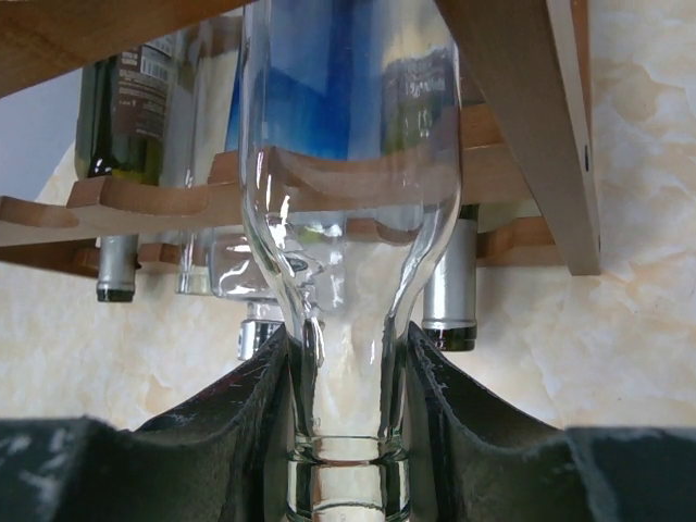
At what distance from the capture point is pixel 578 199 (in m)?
0.142

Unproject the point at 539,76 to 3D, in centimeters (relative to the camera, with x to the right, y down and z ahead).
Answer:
(3.4, -3.3, 8.3)

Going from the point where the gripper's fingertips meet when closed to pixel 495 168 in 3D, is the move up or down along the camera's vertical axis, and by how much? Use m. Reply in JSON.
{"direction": "up", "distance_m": 0.050}

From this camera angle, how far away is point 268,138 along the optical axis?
105 millimetres

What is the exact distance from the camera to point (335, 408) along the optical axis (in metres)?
0.109

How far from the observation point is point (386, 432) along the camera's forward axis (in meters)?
0.110

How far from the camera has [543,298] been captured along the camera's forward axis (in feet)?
0.844

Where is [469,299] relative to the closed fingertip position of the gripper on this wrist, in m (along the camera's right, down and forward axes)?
(0.061, -0.002, 0.092)

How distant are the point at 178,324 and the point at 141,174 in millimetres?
128

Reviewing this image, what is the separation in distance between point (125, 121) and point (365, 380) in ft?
1.174

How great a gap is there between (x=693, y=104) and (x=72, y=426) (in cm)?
30.2

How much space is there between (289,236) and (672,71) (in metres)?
0.256

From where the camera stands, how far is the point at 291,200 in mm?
103

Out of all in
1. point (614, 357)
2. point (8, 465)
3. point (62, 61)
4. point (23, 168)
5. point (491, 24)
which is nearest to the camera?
point (8, 465)

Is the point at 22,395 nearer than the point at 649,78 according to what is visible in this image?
No

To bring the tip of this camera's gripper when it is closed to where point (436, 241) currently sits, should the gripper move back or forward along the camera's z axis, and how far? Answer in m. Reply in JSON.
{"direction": "back", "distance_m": 0.037}

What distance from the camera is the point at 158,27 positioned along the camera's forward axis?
0.285ft

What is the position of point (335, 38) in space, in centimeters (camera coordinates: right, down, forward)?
(-0.3, -4.8, 10.1)

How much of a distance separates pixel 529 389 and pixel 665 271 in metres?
0.092

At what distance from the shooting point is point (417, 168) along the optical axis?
0.107 metres

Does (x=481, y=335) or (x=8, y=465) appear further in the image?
(x=481, y=335)

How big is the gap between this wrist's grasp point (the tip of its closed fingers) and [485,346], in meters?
0.145

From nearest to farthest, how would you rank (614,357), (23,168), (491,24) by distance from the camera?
(491,24)
(614,357)
(23,168)

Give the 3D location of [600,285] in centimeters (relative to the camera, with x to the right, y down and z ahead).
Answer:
(13.4, 1.3, 24.4)

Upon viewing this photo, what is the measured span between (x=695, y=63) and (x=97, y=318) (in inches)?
19.73

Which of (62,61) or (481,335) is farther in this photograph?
(481,335)

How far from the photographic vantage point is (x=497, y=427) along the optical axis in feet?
0.227
